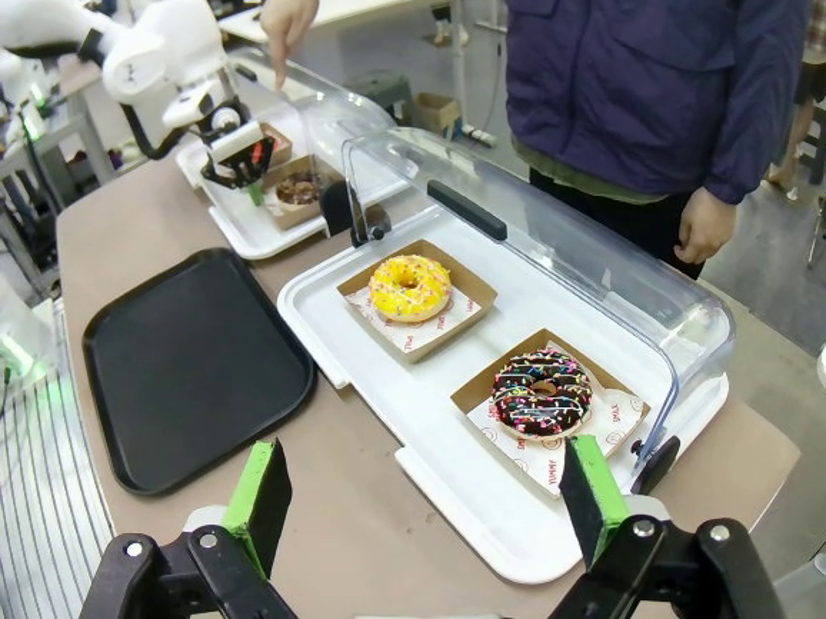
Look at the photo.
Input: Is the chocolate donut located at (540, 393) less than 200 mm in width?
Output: yes
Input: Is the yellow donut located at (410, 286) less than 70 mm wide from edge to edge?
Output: no
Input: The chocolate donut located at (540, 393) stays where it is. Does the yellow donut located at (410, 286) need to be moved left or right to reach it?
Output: right
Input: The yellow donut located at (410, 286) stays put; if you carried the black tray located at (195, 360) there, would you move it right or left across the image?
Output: right
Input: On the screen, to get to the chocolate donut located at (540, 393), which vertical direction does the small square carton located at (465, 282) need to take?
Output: down
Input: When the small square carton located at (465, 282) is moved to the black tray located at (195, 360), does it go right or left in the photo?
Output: left
